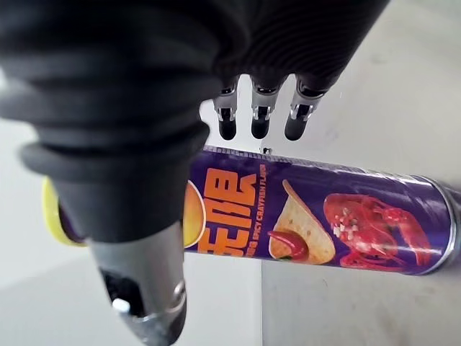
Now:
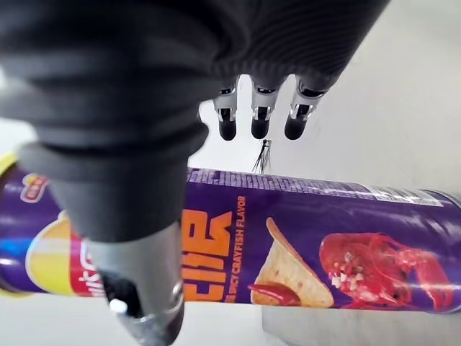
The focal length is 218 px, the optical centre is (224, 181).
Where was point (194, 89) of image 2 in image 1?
on the gripper
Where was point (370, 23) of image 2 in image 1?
on the gripper
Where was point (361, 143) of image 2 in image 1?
[388, 150]
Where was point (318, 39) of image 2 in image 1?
on the gripper
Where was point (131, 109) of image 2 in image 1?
on the gripper
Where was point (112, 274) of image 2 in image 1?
on the gripper
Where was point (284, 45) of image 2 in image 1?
on the gripper
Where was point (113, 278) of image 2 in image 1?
on the gripper
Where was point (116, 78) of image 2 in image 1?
on the gripper
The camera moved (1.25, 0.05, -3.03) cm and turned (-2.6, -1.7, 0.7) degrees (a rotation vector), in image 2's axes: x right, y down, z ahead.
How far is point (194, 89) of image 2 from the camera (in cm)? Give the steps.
Same point in image 1: it moves with the camera, so can't triangulate
Depth ≈ 5.1 cm
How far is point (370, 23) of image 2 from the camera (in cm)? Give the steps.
Same point in image 1: it moves with the camera, so can't triangulate
Depth ≈ 6.2 cm
